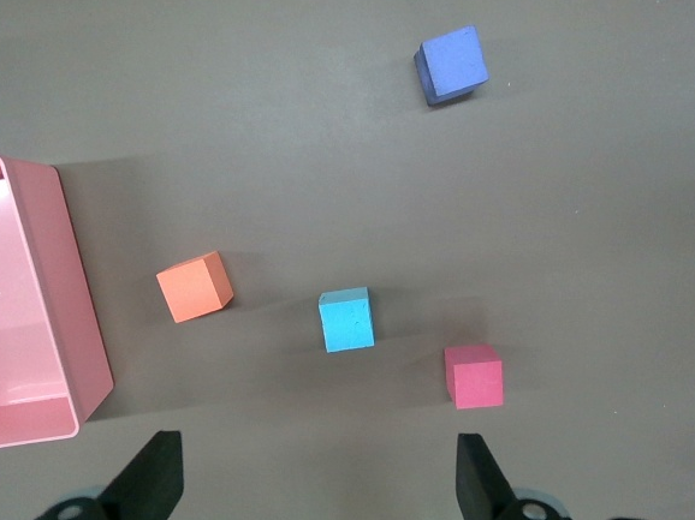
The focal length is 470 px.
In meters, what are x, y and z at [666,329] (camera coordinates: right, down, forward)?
(0.427, 0.093, 0.613)

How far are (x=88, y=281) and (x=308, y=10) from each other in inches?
17.08

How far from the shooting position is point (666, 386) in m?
0.63

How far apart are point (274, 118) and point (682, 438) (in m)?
0.70

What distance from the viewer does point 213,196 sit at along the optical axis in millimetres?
581

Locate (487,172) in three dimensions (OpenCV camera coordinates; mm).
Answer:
(173, -108, 576)

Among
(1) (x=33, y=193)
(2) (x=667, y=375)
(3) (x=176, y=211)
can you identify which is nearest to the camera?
(1) (x=33, y=193)

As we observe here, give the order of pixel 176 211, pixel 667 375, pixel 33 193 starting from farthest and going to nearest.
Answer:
pixel 667 375
pixel 176 211
pixel 33 193

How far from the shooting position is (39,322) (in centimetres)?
60.6

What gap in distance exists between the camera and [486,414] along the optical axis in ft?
2.08

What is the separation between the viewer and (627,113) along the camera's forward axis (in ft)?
1.85

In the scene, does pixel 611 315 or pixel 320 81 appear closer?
pixel 320 81

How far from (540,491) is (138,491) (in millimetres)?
689

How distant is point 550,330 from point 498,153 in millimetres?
244

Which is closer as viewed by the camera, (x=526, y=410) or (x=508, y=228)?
(x=508, y=228)

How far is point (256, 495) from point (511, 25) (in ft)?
2.29

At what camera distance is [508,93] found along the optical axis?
1.833 ft

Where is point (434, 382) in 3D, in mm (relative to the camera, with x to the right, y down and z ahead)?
(118, 166, 625)

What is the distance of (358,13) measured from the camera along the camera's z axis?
0.54 metres

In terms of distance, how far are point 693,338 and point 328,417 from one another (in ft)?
1.65

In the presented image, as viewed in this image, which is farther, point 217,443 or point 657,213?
point 217,443

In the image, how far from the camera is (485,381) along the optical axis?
1.841ft

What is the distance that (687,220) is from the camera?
0.59m
